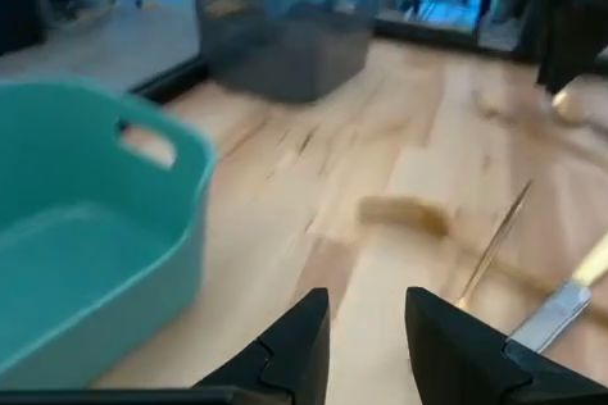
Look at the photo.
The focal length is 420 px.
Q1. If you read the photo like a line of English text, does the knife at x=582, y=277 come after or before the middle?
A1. after

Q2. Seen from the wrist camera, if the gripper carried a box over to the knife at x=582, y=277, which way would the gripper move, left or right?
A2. right

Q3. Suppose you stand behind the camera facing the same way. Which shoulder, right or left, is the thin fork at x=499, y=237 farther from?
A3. left

